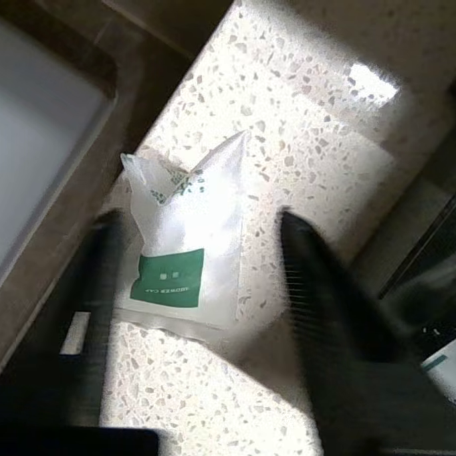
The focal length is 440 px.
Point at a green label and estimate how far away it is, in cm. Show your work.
Pixel: (167, 286)
Edges: (139, 272), (201, 279)
Apparent size = √((201 − 139)² + (279 − 272)²) = 62 px
Real size ≈ 2.6 cm
Depth = focal length × real size ÷ apparent size = 440 × 2.6 ÷ 62 = 18.5 cm
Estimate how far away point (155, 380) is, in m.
0.211
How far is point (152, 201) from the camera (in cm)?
16.3
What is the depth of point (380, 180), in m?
0.199
